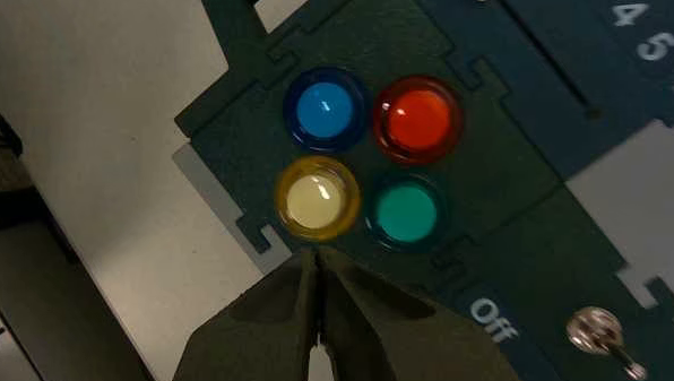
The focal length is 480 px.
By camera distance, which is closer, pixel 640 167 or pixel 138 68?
pixel 640 167

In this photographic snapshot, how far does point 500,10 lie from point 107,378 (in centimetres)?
46.3

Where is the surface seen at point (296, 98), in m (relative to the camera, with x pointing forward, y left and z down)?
(0.172, 0.015, -0.033)

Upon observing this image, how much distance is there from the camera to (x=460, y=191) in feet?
0.591

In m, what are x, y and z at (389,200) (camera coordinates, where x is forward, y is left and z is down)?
(0.173, -0.018, 0.003)

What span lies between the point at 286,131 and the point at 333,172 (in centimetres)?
2.4

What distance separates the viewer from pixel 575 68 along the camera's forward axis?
0.563 ft

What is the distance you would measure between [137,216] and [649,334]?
9.98 inches

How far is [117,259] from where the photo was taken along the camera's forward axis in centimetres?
28.5

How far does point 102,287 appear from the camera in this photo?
0.289 m

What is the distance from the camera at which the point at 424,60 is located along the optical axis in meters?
0.174

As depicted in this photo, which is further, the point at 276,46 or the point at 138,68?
the point at 138,68

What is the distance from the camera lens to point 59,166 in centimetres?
28.2

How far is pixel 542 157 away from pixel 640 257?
0.049 m

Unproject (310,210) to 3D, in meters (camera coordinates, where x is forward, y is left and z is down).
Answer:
(0.177, 0.010, 0.007)

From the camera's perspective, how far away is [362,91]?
0.175 meters

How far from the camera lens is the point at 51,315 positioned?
42.7 centimetres

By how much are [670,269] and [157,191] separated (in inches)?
9.63

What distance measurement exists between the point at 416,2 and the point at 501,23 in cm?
3.0

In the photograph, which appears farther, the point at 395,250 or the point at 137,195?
the point at 137,195

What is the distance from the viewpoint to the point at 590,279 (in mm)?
181
